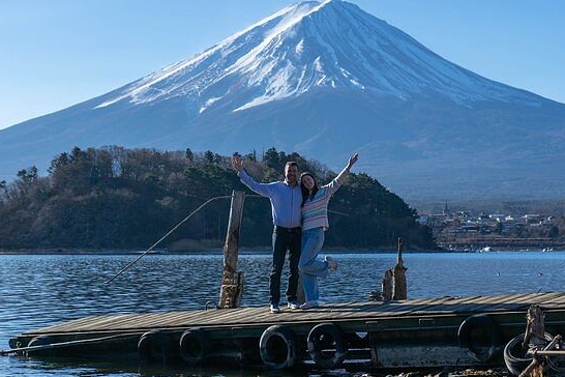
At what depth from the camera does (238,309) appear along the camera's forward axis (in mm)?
18164

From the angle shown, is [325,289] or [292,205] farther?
[325,289]

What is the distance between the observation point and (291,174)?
617 inches

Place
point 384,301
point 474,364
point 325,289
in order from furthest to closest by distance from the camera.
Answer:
point 325,289, point 384,301, point 474,364

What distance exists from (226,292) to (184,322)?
2275mm

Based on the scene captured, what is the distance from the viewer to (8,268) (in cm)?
6468

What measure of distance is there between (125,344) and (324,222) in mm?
3462

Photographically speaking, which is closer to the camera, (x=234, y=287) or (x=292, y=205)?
(x=292, y=205)

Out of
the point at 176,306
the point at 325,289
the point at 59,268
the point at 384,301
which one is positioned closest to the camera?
the point at 384,301

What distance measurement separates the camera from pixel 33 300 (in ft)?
107

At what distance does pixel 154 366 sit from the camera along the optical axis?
54.2 ft

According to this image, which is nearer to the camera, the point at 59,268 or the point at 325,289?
the point at 325,289

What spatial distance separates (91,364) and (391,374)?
4.69 meters

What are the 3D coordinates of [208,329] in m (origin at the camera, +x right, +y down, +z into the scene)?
(-1.01, 1.92, 16.00)

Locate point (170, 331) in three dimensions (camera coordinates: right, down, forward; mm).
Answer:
(-1568, 2003, 16443)

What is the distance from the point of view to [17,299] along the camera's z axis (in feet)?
109

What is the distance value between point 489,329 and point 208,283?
29132 mm

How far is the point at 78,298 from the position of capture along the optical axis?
32902 mm

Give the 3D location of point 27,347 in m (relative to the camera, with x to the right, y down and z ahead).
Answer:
(-3.89, 2.42, 17.98)

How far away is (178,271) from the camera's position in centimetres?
5564

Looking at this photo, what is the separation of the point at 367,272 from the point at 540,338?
144ft

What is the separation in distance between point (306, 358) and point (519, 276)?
44.8 m

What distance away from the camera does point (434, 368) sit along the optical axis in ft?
47.5
